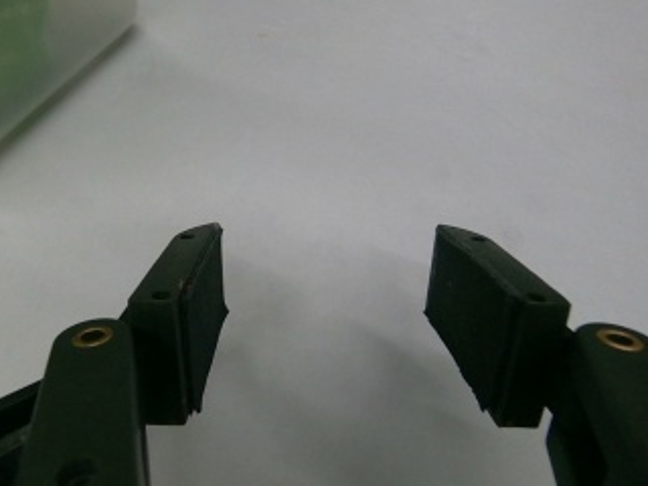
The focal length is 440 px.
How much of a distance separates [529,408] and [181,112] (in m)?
0.145

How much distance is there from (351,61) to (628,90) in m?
0.124

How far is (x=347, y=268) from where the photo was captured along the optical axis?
0.131m

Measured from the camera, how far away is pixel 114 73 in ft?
0.559

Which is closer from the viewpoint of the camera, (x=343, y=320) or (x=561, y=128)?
(x=343, y=320)

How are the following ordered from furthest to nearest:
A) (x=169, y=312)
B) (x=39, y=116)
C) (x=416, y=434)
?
1. (x=39, y=116)
2. (x=416, y=434)
3. (x=169, y=312)

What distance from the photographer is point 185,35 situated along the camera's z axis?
191mm

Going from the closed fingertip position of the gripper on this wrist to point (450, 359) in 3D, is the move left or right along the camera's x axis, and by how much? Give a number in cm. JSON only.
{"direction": "right", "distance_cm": 3.3}

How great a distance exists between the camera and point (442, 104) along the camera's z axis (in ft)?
0.602

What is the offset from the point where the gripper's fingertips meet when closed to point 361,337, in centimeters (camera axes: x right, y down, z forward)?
(1.0, 1.9, 0.6)

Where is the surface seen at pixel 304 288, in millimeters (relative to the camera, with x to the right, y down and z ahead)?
(-6, 13, 125)

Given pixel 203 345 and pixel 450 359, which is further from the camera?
pixel 450 359

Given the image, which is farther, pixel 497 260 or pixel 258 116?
pixel 258 116

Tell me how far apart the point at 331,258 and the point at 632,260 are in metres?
0.097

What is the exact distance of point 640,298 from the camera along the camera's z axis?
13.9 centimetres

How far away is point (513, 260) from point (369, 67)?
135 millimetres

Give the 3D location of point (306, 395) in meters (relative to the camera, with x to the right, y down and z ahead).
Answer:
(-0.004, 0.038, 0.108)

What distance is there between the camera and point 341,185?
15.0 cm

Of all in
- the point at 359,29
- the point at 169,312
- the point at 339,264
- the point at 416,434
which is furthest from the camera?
the point at 359,29

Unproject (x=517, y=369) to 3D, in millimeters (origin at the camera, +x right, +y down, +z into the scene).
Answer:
(31, 20, 73)

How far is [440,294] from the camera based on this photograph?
3.77 inches

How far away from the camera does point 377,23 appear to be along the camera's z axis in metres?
0.215

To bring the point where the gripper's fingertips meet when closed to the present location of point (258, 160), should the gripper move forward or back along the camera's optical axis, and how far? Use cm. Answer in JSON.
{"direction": "forward", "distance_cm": 3.9}

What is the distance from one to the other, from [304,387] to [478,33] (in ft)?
0.637

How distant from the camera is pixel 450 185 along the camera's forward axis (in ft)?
0.515

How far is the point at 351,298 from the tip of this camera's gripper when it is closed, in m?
0.018
